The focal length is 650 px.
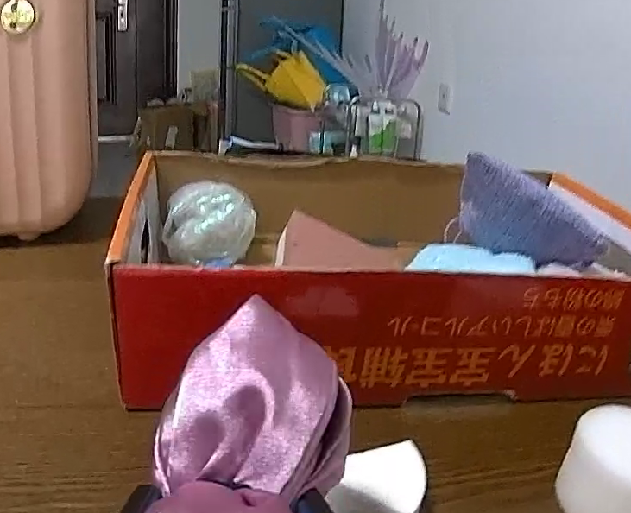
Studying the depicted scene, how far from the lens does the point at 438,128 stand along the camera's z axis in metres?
1.977

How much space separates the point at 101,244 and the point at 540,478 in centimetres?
35.1

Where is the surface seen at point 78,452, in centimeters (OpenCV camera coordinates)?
(-9.7, 8.0, 24.4)

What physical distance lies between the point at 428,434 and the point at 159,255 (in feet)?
0.781

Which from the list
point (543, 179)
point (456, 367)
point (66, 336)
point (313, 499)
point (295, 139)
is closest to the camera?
point (313, 499)

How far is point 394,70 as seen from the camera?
2.333m

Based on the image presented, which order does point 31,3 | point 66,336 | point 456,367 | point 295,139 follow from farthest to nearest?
point 295,139, point 31,3, point 66,336, point 456,367

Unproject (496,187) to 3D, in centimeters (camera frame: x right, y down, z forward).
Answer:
(10.1, -4.0, 35.1)

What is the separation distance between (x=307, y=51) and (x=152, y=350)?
2533 mm

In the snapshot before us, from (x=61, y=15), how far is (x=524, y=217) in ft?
1.082

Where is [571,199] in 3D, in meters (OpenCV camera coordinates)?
(0.201, -0.049, 0.480)

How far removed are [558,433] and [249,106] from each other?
2.866 meters

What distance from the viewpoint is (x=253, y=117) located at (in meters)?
3.040

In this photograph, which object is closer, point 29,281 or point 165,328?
point 165,328

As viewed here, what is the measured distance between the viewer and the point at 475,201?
37.5 cm

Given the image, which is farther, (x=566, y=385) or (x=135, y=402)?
(x=566, y=385)

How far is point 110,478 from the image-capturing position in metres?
0.232

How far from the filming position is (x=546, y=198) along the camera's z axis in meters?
0.343

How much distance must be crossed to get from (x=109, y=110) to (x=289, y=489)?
4.797 metres

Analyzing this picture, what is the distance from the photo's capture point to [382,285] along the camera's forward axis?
0.876 ft

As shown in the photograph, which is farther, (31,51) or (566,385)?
(31,51)

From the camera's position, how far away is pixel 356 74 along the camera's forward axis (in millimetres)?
2382

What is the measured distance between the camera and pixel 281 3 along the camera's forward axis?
113.10 inches
